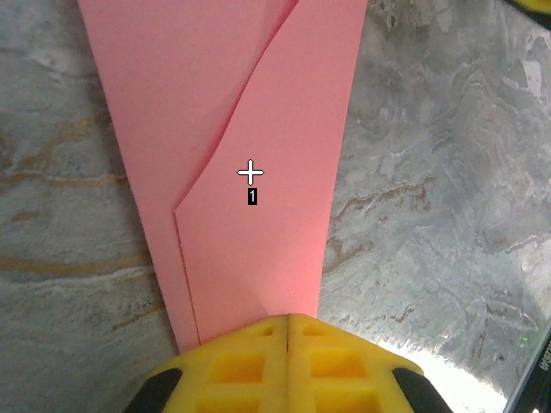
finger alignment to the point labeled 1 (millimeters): left by 9, up by 44
